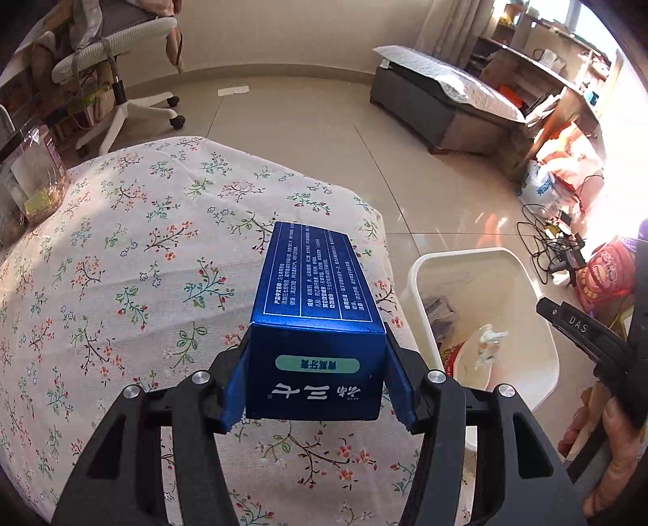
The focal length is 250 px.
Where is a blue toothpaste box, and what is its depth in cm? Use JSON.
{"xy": [318, 355], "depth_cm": 9.1}
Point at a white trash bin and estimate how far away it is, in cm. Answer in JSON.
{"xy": [487, 285], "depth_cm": 32.9}
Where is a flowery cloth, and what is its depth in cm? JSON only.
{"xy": [136, 282], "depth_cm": 19.0}
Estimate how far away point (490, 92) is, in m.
0.662
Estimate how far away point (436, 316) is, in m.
0.360
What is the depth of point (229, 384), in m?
0.071
